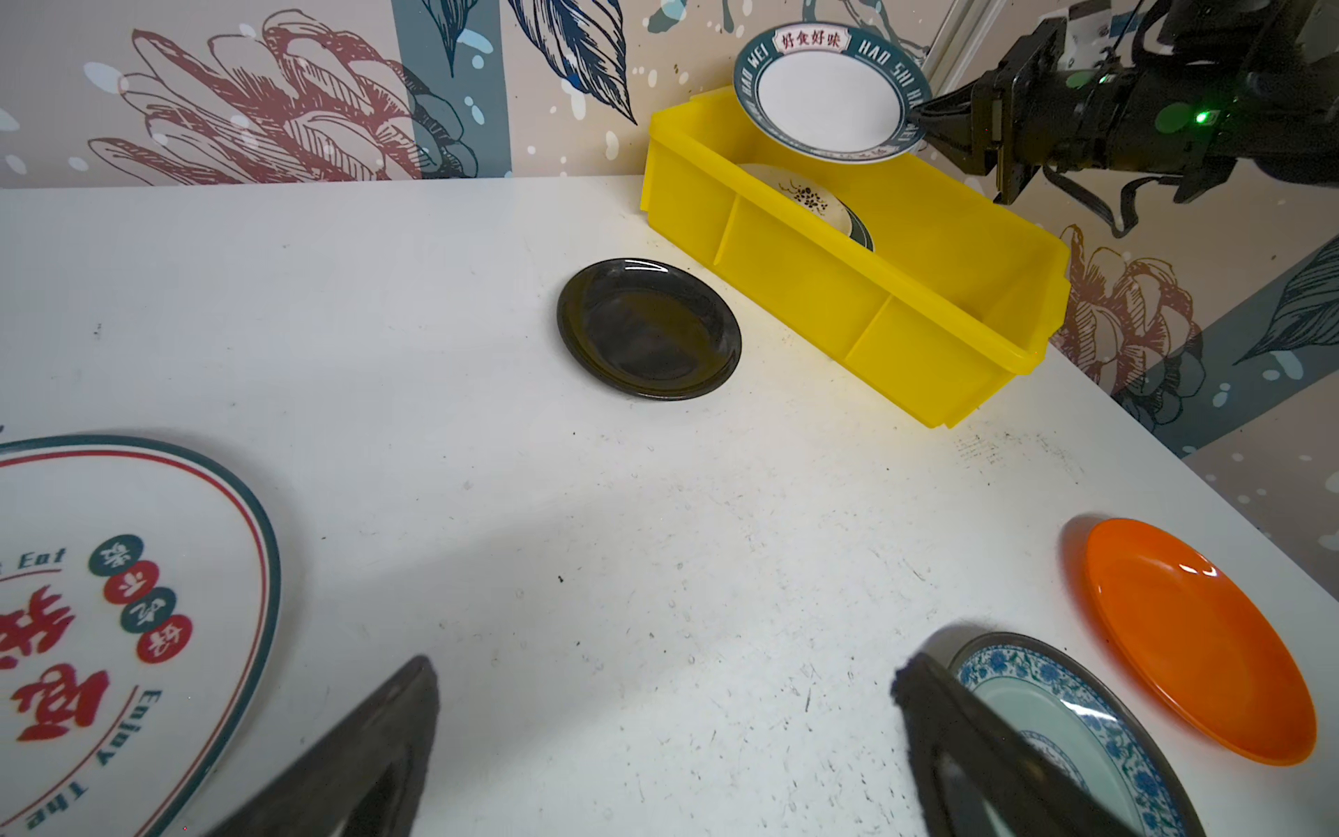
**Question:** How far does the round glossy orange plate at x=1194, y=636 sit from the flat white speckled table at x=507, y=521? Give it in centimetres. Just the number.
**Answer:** 48.7

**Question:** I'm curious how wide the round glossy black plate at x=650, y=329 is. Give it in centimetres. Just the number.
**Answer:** 14.9

